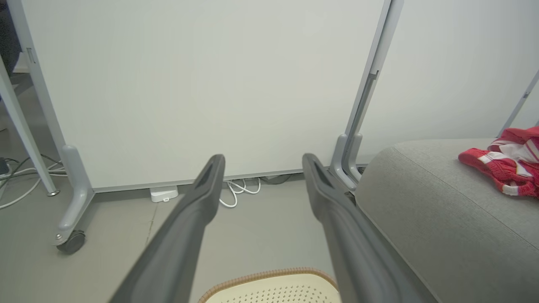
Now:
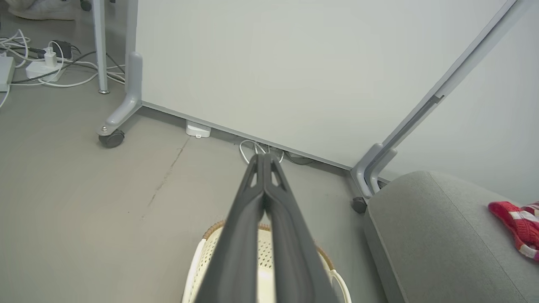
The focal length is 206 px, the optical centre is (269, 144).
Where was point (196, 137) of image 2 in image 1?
[164, 201]
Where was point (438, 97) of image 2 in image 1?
[374, 74]
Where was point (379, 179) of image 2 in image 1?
[357, 166]
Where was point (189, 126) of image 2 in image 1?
[153, 193]
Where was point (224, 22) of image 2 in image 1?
[144, 84]
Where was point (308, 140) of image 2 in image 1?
[276, 158]
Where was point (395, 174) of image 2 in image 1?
[369, 155]
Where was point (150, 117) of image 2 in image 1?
[109, 200]
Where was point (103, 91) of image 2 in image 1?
[52, 192]
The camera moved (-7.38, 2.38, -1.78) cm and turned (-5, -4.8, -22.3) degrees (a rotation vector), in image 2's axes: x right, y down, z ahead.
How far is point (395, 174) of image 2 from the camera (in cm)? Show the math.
Same point in image 1: (369, 155)
Lens distortion: small
With the camera's turn undone = (369, 155) rotated by (5, 4.8, 22.3) degrees = (381, 179)
Parallax in x = 381 - 395 = -14 px
Pixels from centre = 381 - 269 = 112 px
Depth = (focal length * move right - pixels from centre * move ahead) / parallax = (206 * (-7.38) - 112 * (-1.78)) / (-14) = (-1520.28 - (-199.36)) / (-14) = -1320.92 / (-14) = 94.4 cm
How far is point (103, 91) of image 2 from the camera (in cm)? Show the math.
Same point in image 1: (52, 192)
Lens distortion: too large to triangulate
Estimated depth ≈ 80.1 cm
